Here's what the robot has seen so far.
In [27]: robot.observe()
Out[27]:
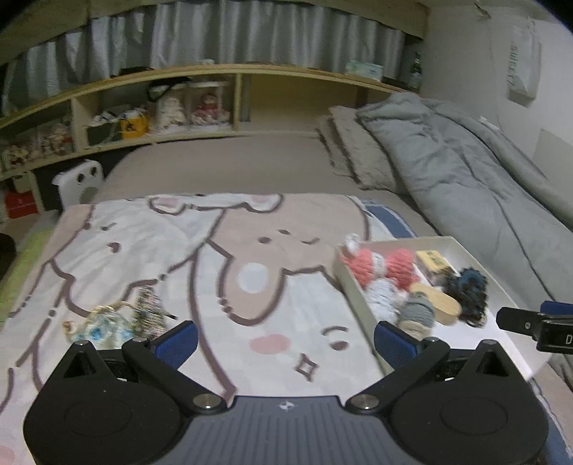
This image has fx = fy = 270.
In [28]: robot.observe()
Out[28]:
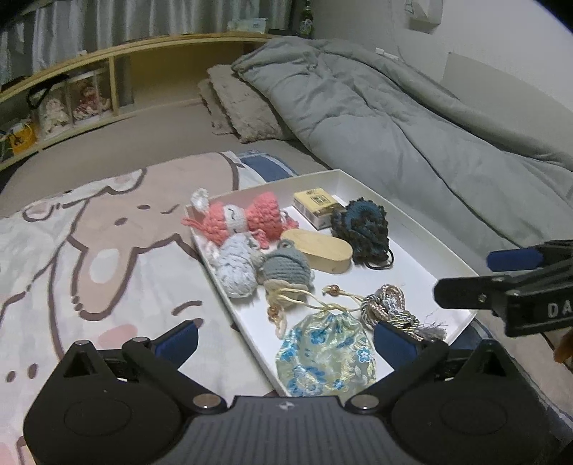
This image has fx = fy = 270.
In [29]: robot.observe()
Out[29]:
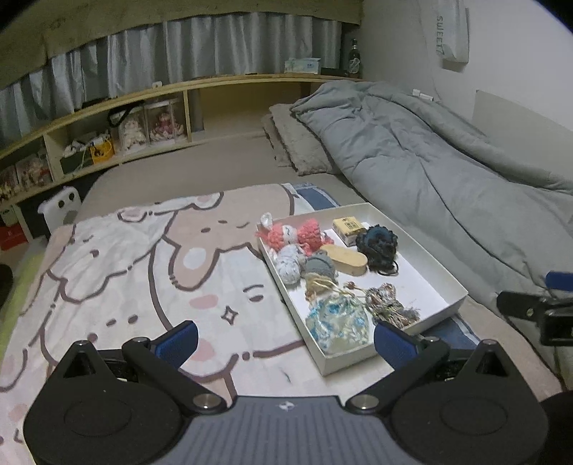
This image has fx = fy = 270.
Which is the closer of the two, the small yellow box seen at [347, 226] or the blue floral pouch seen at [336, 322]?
the blue floral pouch
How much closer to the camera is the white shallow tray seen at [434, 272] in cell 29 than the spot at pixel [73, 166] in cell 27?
31.0 centimetres
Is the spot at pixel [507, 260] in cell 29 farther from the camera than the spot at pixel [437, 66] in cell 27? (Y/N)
N
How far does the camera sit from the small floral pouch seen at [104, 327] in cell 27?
25.4 centimetres
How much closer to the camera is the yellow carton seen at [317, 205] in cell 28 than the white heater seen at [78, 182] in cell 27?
36.1 centimetres
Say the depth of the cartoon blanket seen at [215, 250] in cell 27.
42.1 centimetres
